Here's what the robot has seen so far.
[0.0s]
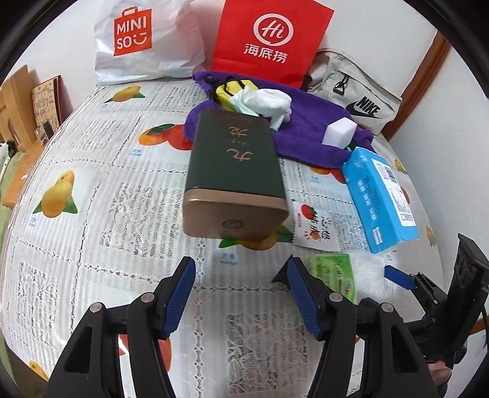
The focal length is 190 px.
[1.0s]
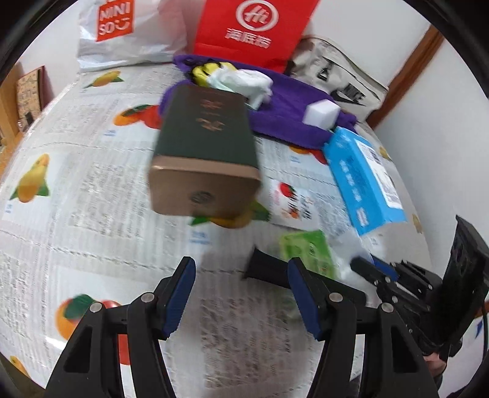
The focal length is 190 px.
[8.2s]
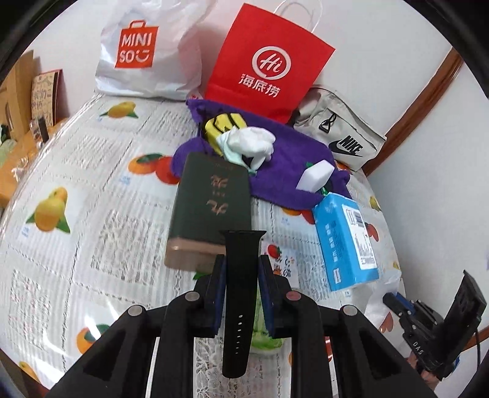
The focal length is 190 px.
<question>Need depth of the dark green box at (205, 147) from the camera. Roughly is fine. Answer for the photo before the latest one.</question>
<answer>about 5 inches</answer>
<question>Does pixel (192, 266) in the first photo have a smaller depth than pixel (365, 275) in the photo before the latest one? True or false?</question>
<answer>true</answer>
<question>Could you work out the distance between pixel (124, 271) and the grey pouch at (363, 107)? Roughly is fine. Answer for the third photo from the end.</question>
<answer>about 24 inches</answer>
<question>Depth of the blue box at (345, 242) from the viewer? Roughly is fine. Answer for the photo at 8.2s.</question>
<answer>about 10 inches</answer>
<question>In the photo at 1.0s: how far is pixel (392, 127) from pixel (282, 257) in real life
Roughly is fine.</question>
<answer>about 31 inches</answer>
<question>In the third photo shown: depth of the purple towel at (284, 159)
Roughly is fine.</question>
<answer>about 15 inches</answer>
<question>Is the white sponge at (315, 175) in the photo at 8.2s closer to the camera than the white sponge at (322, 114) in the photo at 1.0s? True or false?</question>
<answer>false</answer>
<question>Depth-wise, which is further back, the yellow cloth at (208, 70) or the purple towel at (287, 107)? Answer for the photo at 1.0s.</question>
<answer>the purple towel</answer>
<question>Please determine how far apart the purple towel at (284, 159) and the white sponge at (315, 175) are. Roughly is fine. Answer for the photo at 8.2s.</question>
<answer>about 4 inches</answer>
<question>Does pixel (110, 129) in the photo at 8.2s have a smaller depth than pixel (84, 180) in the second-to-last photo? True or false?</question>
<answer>false</answer>
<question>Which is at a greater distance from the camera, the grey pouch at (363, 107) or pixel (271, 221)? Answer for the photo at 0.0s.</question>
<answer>the grey pouch at (363, 107)</answer>
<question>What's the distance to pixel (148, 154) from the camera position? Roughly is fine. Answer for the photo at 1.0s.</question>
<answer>about 7 inches</answer>
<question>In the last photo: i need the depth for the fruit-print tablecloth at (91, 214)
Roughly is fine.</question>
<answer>about 7 inches</answer>
